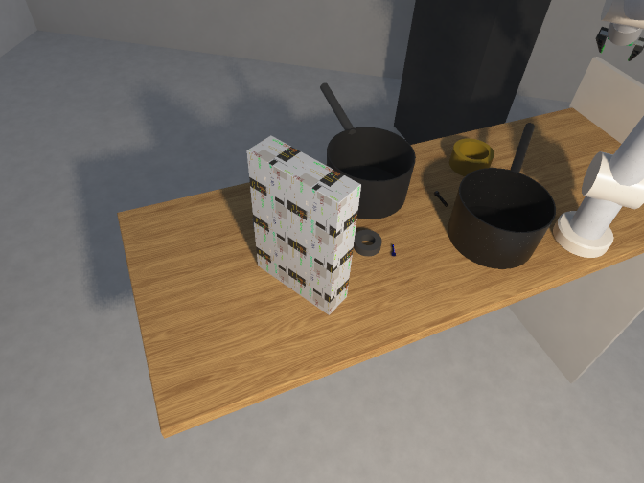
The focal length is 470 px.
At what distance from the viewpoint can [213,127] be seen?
9.194 feet

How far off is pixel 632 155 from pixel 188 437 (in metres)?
1.51

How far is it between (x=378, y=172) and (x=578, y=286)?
925 mm

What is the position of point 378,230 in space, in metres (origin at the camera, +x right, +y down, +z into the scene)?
(0.126, -0.025, 1.053)

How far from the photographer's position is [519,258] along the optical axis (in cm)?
97.0

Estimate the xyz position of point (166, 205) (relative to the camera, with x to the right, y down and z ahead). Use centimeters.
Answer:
(-35.2, -8.1, 108.0)

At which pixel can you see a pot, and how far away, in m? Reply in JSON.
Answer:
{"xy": [371, 163], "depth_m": 1.193}

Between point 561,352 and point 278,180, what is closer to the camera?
point 278,180

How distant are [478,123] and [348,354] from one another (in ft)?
5.91

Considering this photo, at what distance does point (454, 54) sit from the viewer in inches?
85.79

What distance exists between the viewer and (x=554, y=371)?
1.81 metres

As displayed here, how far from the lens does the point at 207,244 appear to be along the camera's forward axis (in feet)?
3.30

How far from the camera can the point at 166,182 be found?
2.46 metres

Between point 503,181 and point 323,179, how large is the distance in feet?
1.75

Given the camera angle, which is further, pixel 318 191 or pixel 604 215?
pixel 604 215

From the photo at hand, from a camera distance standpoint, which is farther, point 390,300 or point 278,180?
point 390,300

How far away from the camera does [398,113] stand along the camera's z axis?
2.80 metres

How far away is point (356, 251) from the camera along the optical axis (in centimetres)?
100.8
